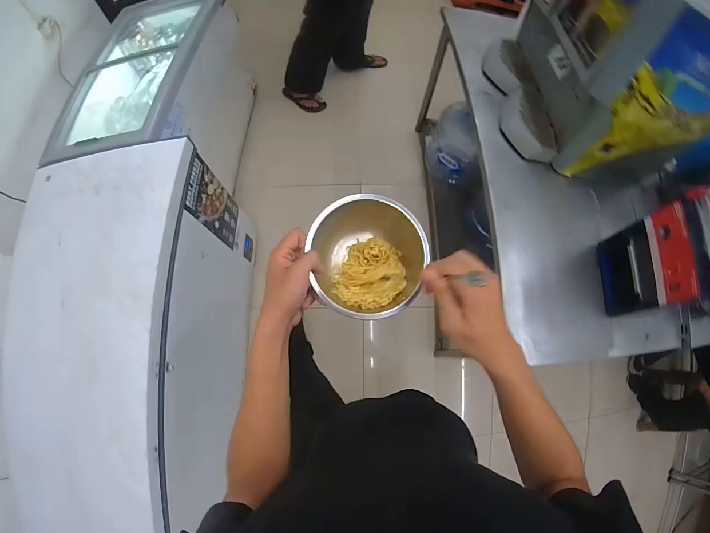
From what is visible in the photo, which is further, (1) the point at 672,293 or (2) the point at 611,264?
(2) the point at 611,264

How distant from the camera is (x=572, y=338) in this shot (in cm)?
76.3

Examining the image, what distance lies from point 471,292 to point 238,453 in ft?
1.150

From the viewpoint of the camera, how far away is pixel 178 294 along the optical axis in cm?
86.5

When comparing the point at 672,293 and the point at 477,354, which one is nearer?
the point at 477,354

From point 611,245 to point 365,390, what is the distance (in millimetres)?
1195

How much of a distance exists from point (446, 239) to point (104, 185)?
134.7 centimetres

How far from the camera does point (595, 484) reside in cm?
158.6

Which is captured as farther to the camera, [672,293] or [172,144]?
[172,144]

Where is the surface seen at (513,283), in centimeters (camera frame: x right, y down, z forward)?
(38.1, 3.3, 78.6)

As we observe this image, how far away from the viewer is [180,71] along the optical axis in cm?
100.0

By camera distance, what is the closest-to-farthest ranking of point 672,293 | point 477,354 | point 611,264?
point 477,354
point 672,293
point 611,264

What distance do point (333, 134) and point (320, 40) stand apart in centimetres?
56.3

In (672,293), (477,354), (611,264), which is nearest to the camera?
(477,354)

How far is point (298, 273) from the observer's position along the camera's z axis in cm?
45.1

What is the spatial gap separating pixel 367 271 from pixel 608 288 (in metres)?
0.714

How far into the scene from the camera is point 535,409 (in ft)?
1.163

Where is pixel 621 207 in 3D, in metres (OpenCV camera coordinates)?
(0.844, -0.212, 0.872)

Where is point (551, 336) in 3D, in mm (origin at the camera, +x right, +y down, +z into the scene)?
(488, 161, 762)

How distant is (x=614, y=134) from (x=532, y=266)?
393 millimetres

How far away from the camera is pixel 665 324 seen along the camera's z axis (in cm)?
77.3

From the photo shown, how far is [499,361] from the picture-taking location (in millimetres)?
356

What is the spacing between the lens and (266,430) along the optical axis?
40.8cm
